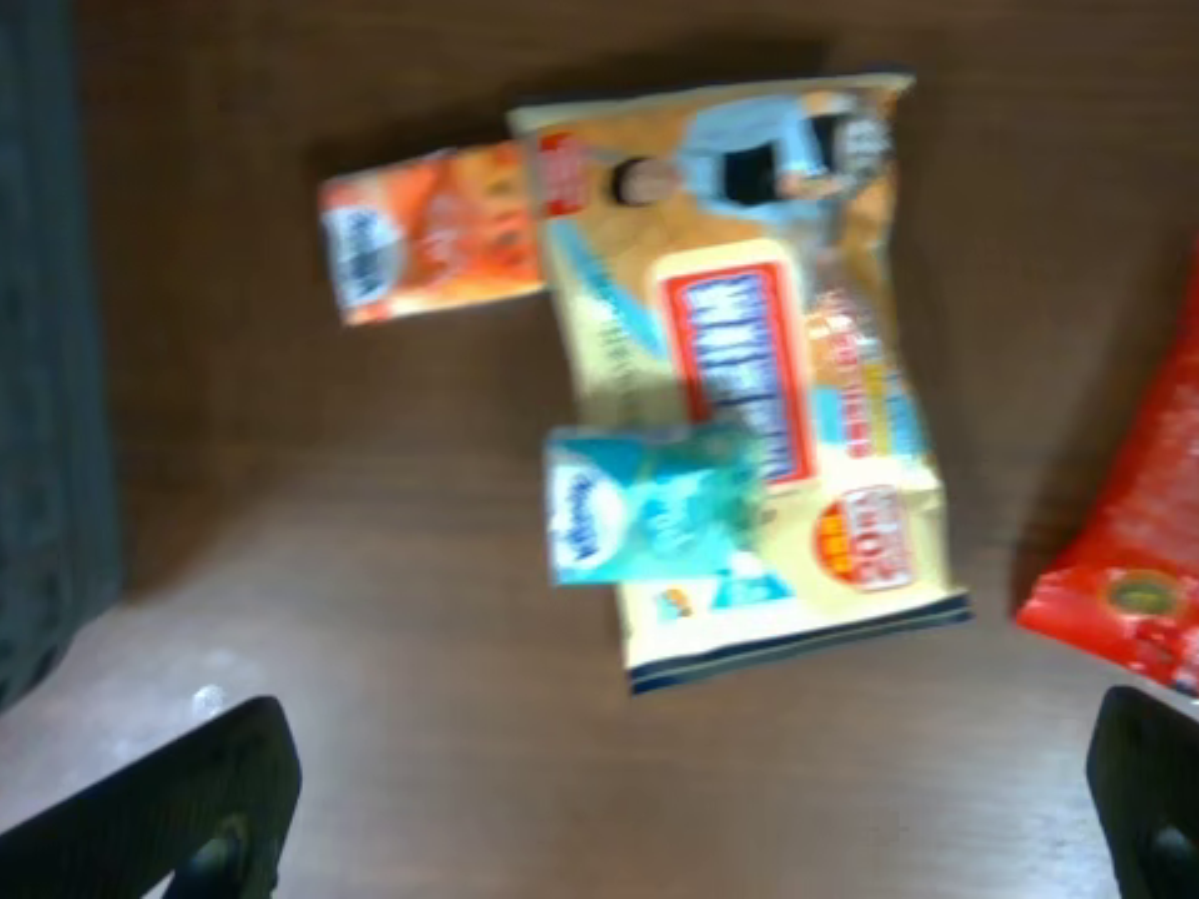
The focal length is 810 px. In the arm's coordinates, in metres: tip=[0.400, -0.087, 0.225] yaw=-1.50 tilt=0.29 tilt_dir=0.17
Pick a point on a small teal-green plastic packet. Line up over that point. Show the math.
Small teal-green plastic packet: pixel (655, 490)
Spot straight below the gripper: (711, 463)
Offset right in the image ≈ -0.019 m
Offset up in the image ≈ -0.009 m
Image right, in the arm's axes = (cos(yaw), sin(yaw)) = (cos(-1.50), sin(-1.50)) = (0.071, -0.997)
Image up, in the arm's axes = (-sin(yaw), cos(yaw)) = (0.997, 0.071)
Move = offset right × image right + offset up × image up = -0.019 × (0.071, -0.997) + (-0.009) × (0.997, 0.071) = (-0.010, 0.018) m
New position = tip + move = (0.400, -0.087) + (-0.010, 0.018) = (0.390, -0.069) m
Length of the move = √((-0.010)² + 0.018²) = 0.021 m
Lined up already (within 0.02 m)? 0.021 ≥ 0.02, so no
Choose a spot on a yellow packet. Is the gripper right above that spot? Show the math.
Yellow packet: pixel (715, 188)
Spot straight below the gripper: (711, 463)
Offset right in the image ≈ 0.000 m
Offset up in the image ≈ 0.091 m
Image right, in the arm's axes = (cos(yaw), sin(yaw)) = (cos(-1.50), sin(-1.50)) = (0.071, -0.997)
Image up, in the arm's axes = (-sin(yaw), cos(yaw)) = (0.997, 0.071)
Move = offset right × image right + offset up × image up = 0.000 × (0.071, -0.997) + 0.091 × (0.997, 0.071) = (0.091, 0.006) m
New position = tip + move = (0.400, -0.087) + (0.091, 0.006) = (0.491, -0.081) m
Length of the move = √(0.091² + 0.006²) = 0.091 m
Lined up (within 0.02 m)? 0.091 ≥ 0.02, so no
